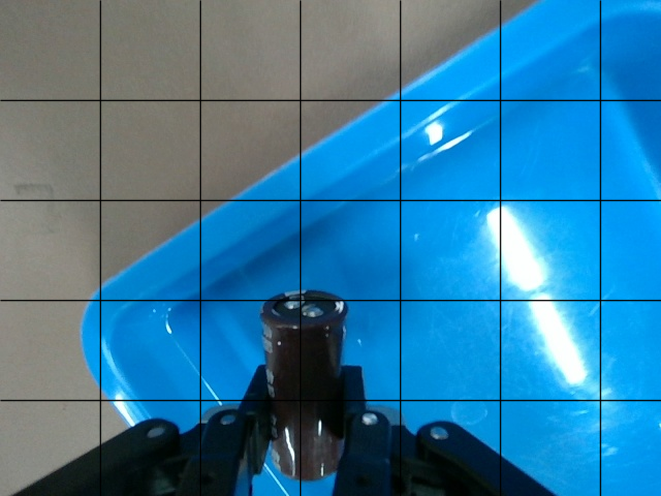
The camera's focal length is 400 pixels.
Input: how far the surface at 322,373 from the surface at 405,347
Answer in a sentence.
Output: A straight line from the surface at 322,373 to the surface at 405,347 would be 6.5 cm long.
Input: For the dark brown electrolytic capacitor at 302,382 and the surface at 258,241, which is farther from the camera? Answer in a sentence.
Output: Of the dark brown electrolytic capacitor at 302,382 and the surface at 258,241, the camera is farther from the surface at 258,241.
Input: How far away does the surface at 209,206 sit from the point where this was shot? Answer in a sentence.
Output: The range from the camera to the surface at 209,206 is 17.7 cm.
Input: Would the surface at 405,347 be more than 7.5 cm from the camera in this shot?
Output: Yes
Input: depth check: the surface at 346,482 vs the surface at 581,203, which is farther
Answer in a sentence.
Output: Between the surface at 346,482 and the surface at 581,203, the object deeper in the scene is the surface at 581,203.
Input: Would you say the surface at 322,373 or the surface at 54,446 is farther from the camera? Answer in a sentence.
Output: Of the two, the surface at 322,373 and the surface at 54,446, the farther is the surface at 54,446.
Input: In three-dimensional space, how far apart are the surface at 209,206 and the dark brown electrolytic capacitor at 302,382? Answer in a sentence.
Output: The real-world distance between the surface at 209,206 and the dark brown electrolytic capacitor at 302,382 is approximately 9.2 cm.
